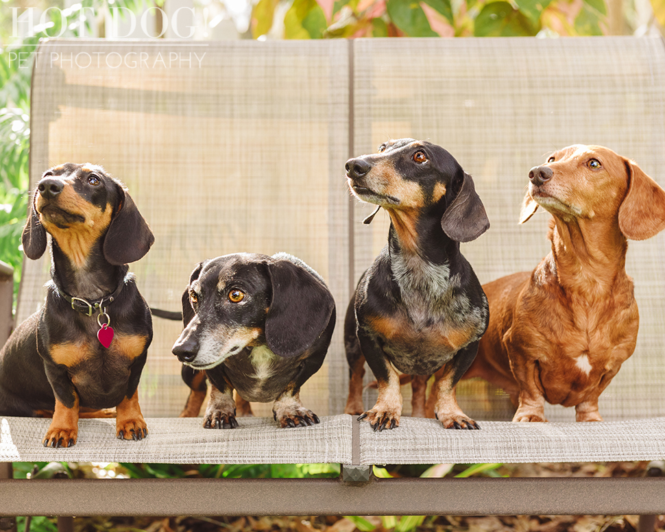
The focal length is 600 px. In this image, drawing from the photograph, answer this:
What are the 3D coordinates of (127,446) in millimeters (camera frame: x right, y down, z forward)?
(-483, 427, 1410)

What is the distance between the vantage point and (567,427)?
1509 millimetres

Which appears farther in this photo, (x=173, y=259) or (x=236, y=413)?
(x=173, y=259)

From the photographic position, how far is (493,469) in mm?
2602

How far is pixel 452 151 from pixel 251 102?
2.82 feet

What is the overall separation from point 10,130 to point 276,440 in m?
2.16

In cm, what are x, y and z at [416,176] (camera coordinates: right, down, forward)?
(22, -23, 156)

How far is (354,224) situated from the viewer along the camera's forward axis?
2441 millimetres

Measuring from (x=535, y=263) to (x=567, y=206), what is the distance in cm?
81

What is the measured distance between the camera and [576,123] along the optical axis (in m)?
2.46

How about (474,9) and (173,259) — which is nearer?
(173,259)

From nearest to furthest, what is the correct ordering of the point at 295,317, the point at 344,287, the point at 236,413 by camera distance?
the point at 295,317, the point at 236,413, the point at 344,287

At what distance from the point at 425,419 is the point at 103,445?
2.76ft

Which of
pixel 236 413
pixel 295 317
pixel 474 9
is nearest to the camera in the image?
pixel 295 317

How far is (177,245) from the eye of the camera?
2404 mm

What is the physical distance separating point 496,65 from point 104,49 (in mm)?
1641

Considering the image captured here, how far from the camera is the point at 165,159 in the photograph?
2.44 meters

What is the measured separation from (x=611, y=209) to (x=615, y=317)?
12.2 inches

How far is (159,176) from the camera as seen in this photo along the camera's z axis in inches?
96.0

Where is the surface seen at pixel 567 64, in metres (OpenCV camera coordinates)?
(0.98, -0.84, 2.48)

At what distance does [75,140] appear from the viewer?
7.97ft

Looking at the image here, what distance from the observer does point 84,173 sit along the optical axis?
151 centimetres

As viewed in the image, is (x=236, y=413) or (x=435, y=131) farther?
(x=435, y=131)
